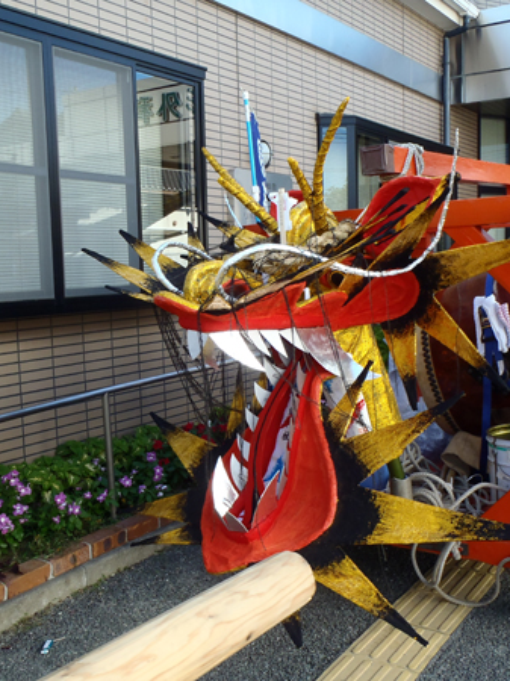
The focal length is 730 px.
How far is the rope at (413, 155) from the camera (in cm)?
315.6
